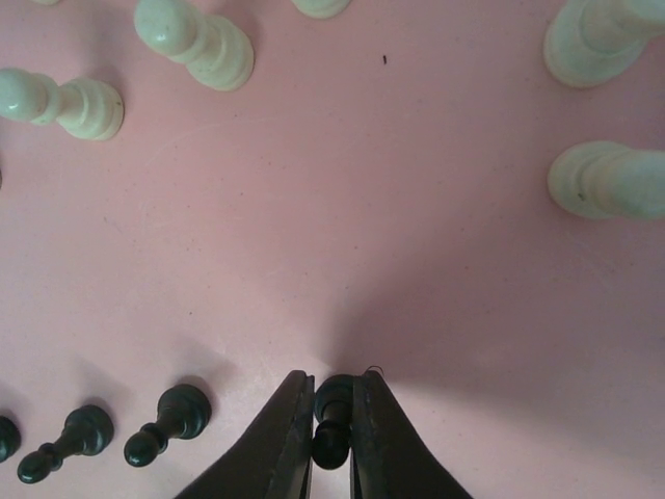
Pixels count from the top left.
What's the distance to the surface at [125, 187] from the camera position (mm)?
113

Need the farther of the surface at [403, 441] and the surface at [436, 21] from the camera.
surface at [436, 21]

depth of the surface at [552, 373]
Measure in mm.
91

